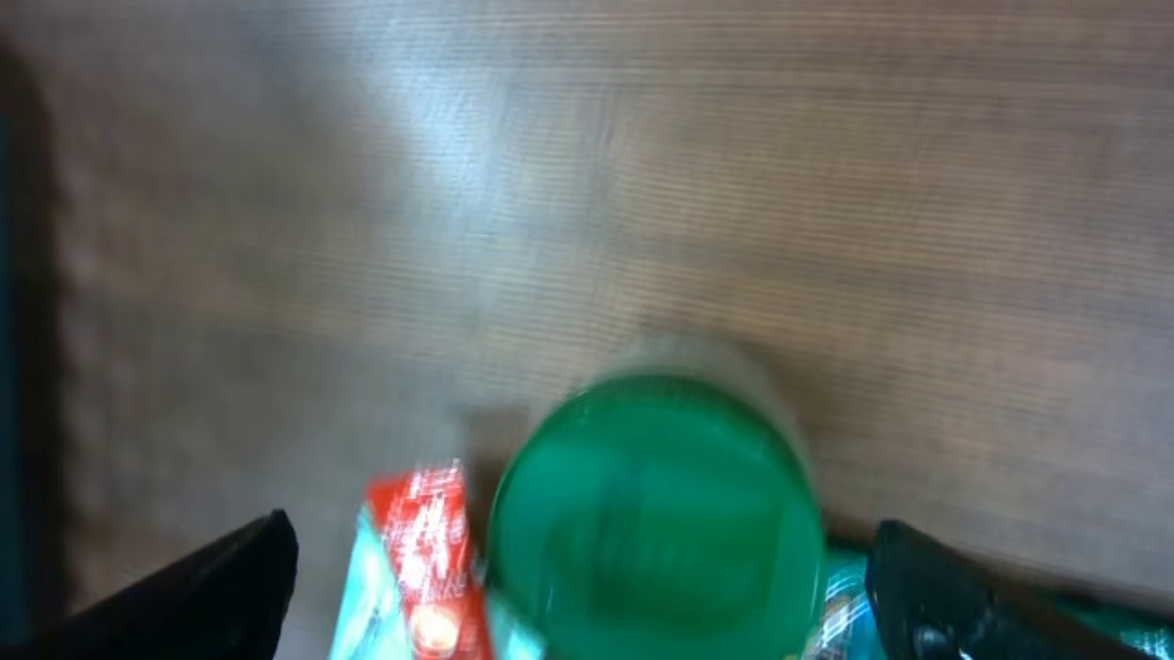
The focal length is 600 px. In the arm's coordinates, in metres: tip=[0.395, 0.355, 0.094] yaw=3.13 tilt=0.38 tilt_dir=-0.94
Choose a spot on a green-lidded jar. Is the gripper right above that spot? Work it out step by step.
Green-lidded jar: pixel (657, 530)
Going straight down, the gripper lands at: (607, 493)
Gap right in the picture ≈ 0.010 m
Gap up in the picture ≈ -0.007 m
Picture right, in the arm's axes = (cos(yaw), sin(yaw)) = (cos(3.13), sin(3.13)) = (-1.000, 0.012)
Picture up, in the arm's axes = (-sin(yaw), cos(yaw)) = (-0.012, -1.000)
Move = gap right × picture right + gap up × picture up = 0.010 × (-1.000, 0.012) + (-0.007) × (-0.012, -1.000) = (-0.010, 0.007) m
Goal = tip + move = (0.395, 0.355) + (-0.010, 0.007) = (0.385, 0.362) m
Length of the move = √((-0.010)² + 0.007²) = 0.012 m
Lined up (within 0.02 m)? 0.012 < 0.02, so yes
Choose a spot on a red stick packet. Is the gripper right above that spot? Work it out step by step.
Red stick packet: pixel (417, 501)
Going straight down, the gripper lands at: (607, 493)
Gap right in the picture ≈ -0.073 m
Gap up in the picture ≈ -0.034 m
Picture right, in the arm's axes = (cos(yaw), sin(yaw)) = (cos(3.13), sin(3.13)) = (-1.000, 0.012)
Picture up, in the arm's axes = (-sin(yaw), cos(yaw)) = (-0.012, -1.000)
Move = gap right × picture right + gap up × picture up = -0.073 × (-1.000, 0.012) + (-0.034) × (-0.012, -1.000) = (0.073, 0.033) m
Goal = tip + move = (0.395, 0.355) + (0.073, 0.033) = (0.468, 0.388) m
Length of the move = √(0.073² + 0.033²) = 0.080 m
Lined up (within 0.02 m)? 0.080 ≥ 0.02, so no
